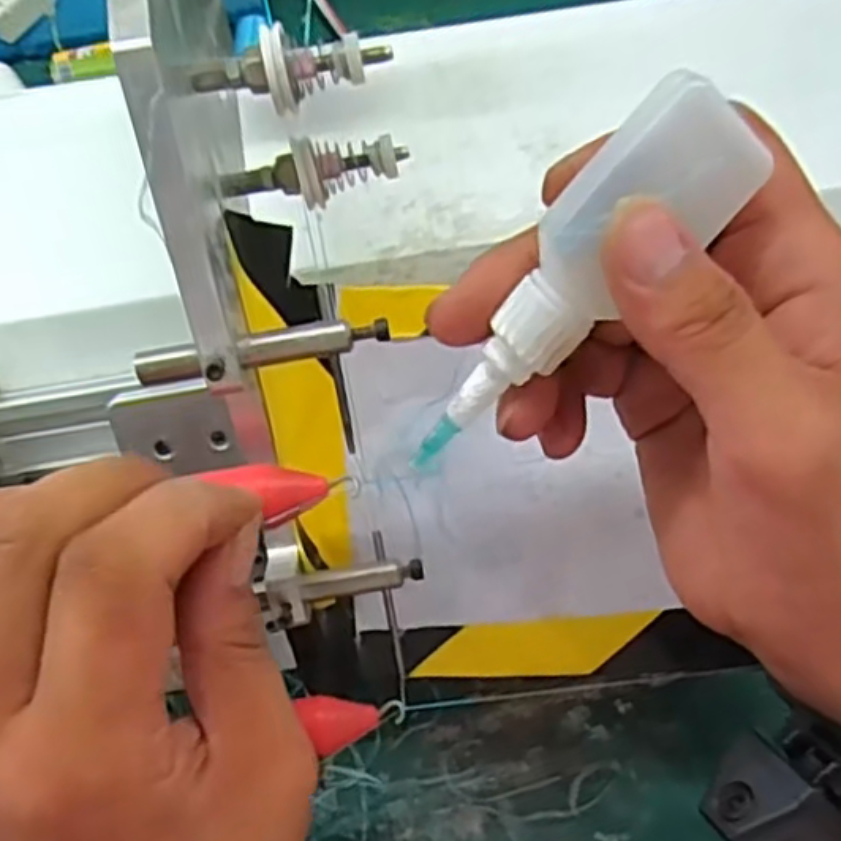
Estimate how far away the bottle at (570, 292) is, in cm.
23.1
